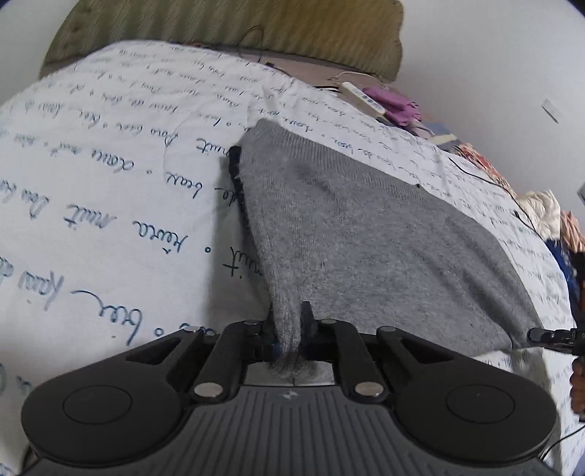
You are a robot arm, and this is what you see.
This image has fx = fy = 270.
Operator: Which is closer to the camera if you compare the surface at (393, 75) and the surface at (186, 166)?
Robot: The surface at (186, 166).
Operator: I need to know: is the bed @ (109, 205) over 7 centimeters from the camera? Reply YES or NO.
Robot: YES.
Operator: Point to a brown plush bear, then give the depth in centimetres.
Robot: There isn't a brown plush bear in this view.
